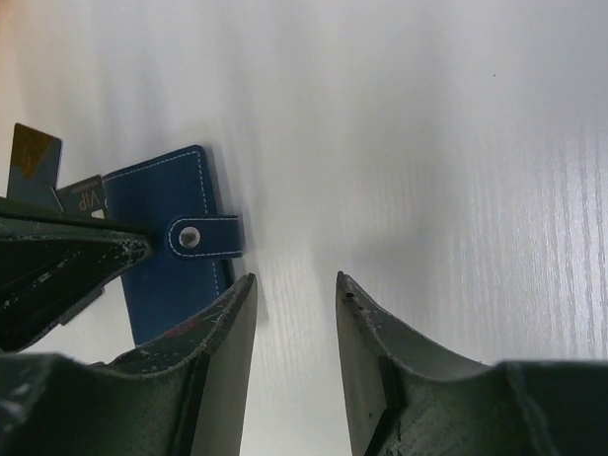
Checking: how far is the spot at pixel x=316, y=388 from my camera right now? In cm, please. No need to be exact. Just the number.

19

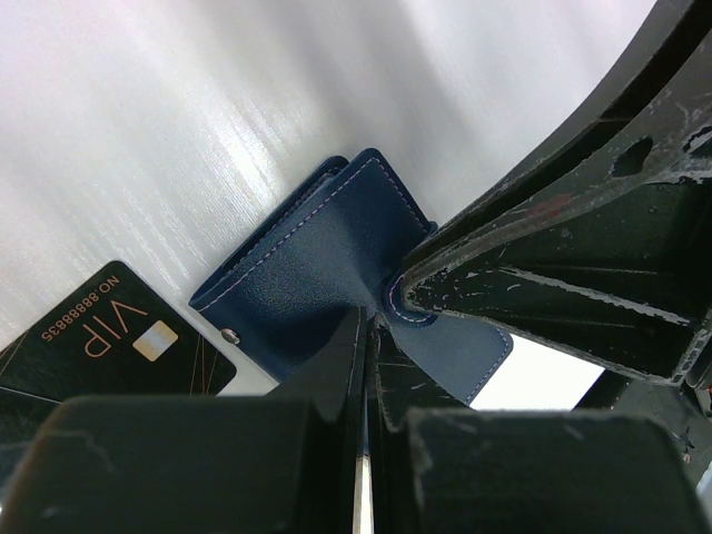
Checking: how far is the spot at pixel x=94, y=68 from my camera right now? In cm, please. No need to be exact. Just the number.

12

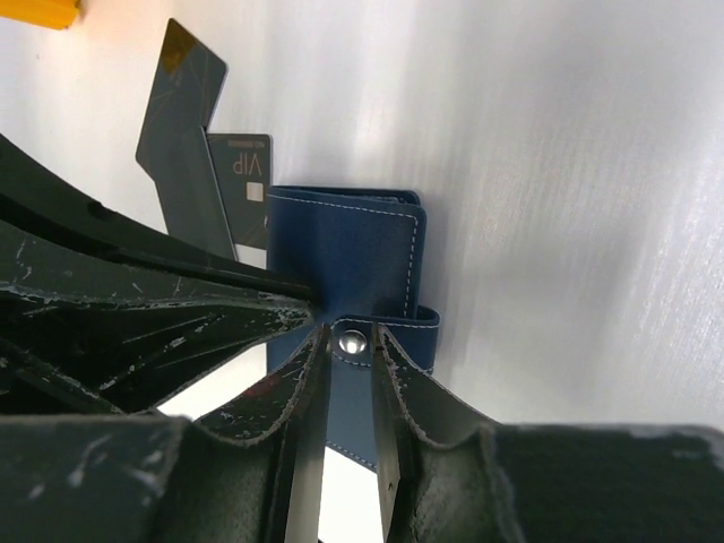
Checking: how far is the spot at pixel x=53, y=460 from my camera right now? In cm, please. No need to be exact. Just the number.

3

